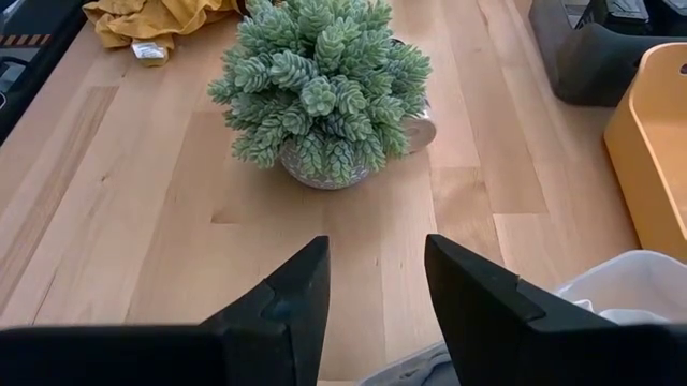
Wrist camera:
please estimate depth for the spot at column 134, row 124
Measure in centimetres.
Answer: 35.7 cm
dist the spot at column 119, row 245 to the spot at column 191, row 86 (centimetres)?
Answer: 18.9 cm
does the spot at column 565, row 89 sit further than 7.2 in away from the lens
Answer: yep
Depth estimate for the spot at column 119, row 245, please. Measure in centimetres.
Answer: 28.5 cm
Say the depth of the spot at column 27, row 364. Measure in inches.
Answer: 1.4 in
